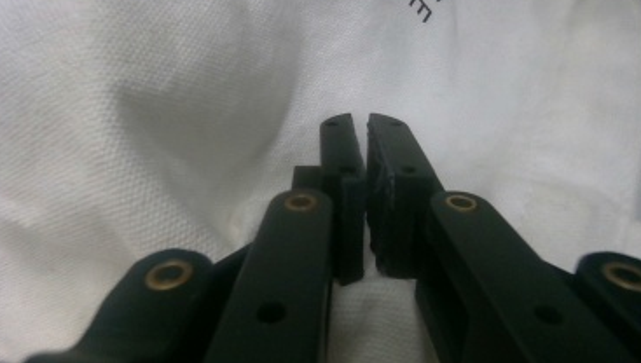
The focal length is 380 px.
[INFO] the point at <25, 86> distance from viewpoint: 10 cm.
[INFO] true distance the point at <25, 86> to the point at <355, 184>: 9 cm.
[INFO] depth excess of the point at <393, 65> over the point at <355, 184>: 5 cm.
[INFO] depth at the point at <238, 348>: 5 cm.
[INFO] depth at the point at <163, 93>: 10 cm.
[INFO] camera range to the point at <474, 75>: 14 cm.
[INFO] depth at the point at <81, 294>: 10 cm.
